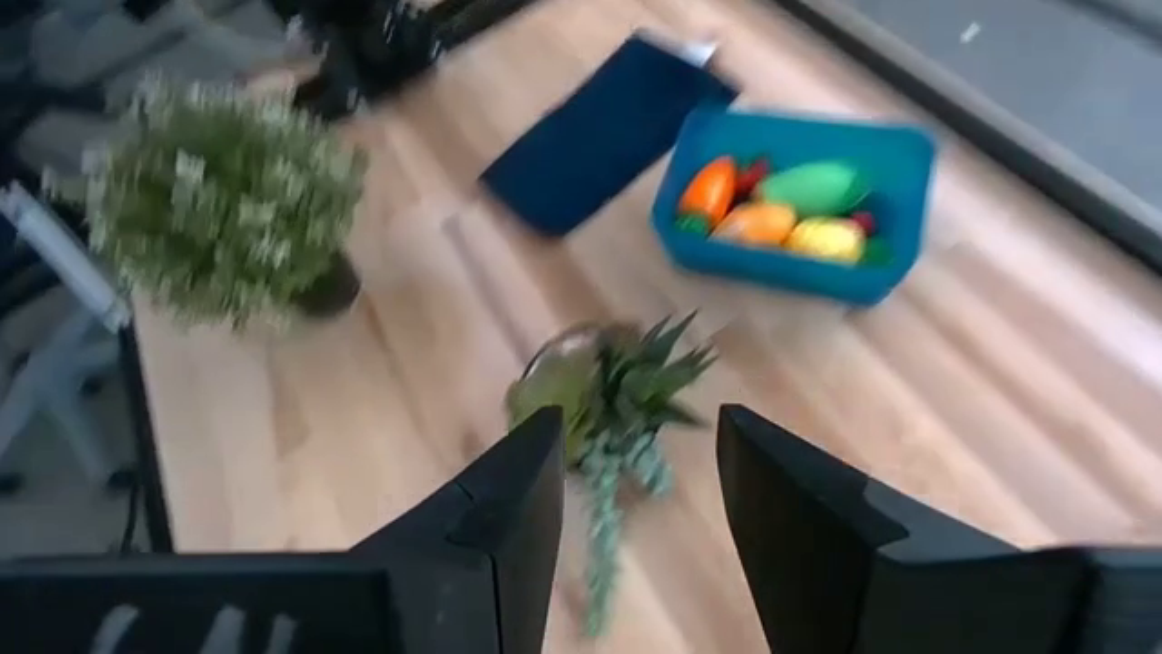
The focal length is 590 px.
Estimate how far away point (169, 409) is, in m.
0.540
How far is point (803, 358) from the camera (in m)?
0.438
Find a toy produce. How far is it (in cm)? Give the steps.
Location: (821, 188)
Endpoints: (756, 188), (868, 188)
Size in pixels = 868 - 756 = 112 px
Real size ≈ 8.9 cm
Distance from the camera = focal length * real size / size in pixels = 590 * 8.9 / 112 = 46.9 cm
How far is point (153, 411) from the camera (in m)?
0.545
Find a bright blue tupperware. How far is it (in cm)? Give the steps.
Location: (890, 151)
Endpoints: (777, 286), (803, 117)
Size in pixels = sqrt((803 - 777)^2 + (286 - 117)^2) = 171 px
Real size ≈ 13.5 cm
Distance from the camera = focal length * real size / size in pixels = 590 * 13.5 / 171 = 46.6 cm
